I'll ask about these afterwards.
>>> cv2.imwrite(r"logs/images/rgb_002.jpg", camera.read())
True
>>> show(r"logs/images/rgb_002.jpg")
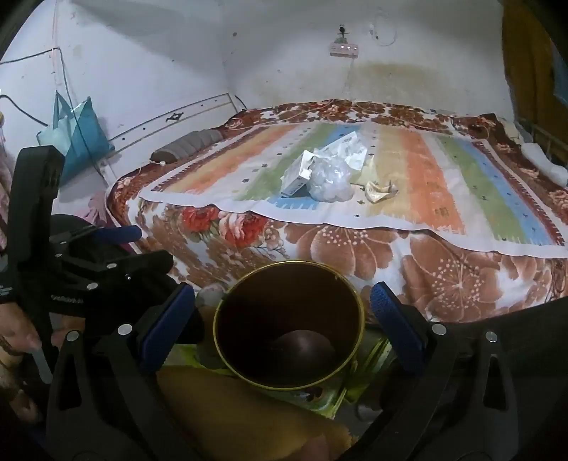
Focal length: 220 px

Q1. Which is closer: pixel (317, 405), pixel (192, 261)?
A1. pixel (317, 405)

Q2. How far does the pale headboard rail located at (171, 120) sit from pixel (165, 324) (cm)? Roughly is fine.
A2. 144

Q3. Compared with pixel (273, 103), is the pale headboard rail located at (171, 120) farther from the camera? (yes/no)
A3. No

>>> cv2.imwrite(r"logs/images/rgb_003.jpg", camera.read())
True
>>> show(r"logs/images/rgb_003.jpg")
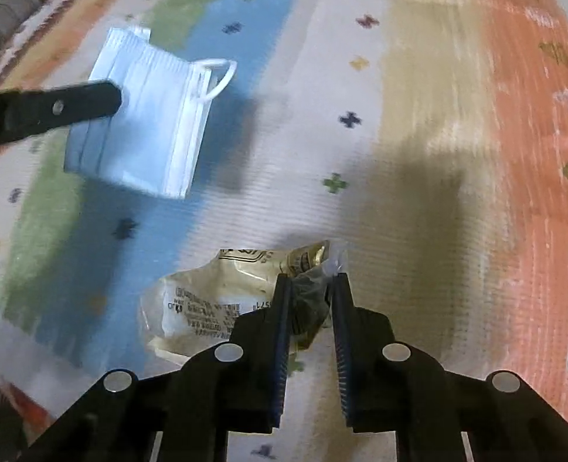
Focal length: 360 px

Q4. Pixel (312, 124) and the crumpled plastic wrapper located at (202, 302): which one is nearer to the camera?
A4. crumpled plastic wrapper located at (202, 302)

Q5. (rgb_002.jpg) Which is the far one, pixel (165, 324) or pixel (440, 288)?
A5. pixel (440, 288)

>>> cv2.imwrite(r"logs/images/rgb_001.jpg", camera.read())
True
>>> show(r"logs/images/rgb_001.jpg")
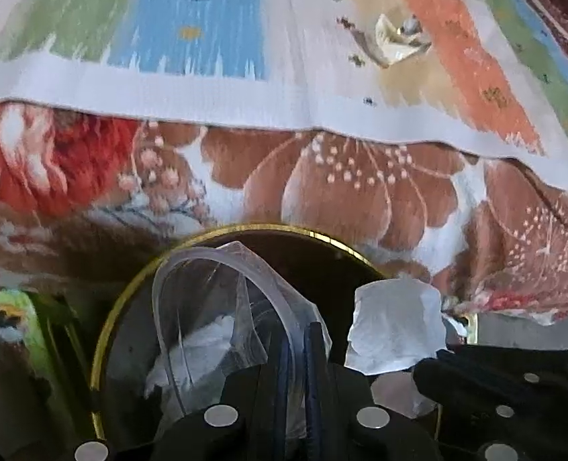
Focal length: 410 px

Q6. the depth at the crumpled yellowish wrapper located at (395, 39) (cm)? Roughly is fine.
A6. 34

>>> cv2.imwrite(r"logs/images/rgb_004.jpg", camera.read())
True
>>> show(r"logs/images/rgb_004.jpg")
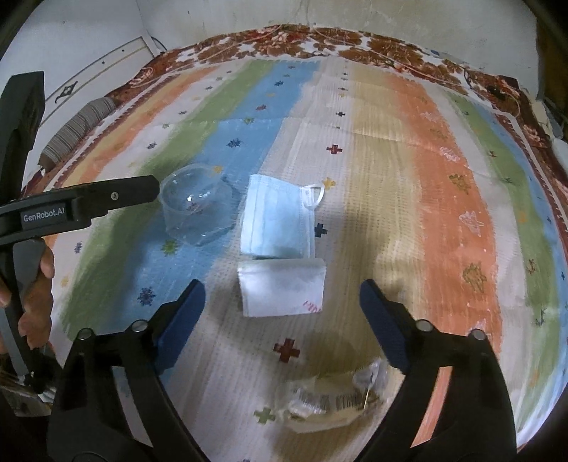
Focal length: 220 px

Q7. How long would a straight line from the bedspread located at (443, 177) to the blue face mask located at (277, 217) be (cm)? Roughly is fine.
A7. 24

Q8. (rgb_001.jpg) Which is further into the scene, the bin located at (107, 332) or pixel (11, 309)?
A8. pixel (11, 309)

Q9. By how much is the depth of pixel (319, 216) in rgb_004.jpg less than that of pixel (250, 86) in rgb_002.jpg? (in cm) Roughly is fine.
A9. 126

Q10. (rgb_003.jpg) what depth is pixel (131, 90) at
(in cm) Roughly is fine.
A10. 17

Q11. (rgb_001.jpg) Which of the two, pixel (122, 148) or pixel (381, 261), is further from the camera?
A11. pixel (381, 261)

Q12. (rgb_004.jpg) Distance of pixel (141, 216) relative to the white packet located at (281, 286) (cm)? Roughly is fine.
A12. 21

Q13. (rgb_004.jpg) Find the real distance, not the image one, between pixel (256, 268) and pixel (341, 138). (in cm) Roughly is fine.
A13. 22

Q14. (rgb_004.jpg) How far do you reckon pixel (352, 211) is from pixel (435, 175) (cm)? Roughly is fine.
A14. 15

